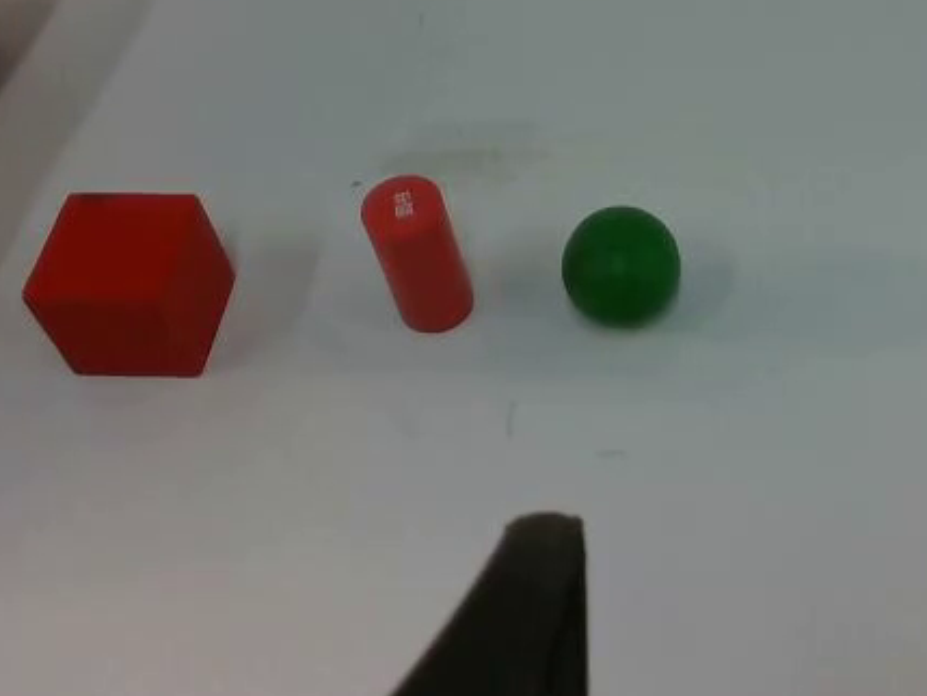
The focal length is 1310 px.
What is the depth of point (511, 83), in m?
0.58
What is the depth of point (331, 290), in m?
0.51
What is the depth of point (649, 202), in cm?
52.6
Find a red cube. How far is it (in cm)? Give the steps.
Pixel: (132, 284)
Edge pixels: (27, 281), (232, 288)
Apparent size = √((232 − 27)² + (288 − 281)²) = 205 px
Physical size ≈ 7.3 cm
Depth = focal length × physical size / apparent size = 1310 × 7.3 / 205 = 46.6 cm
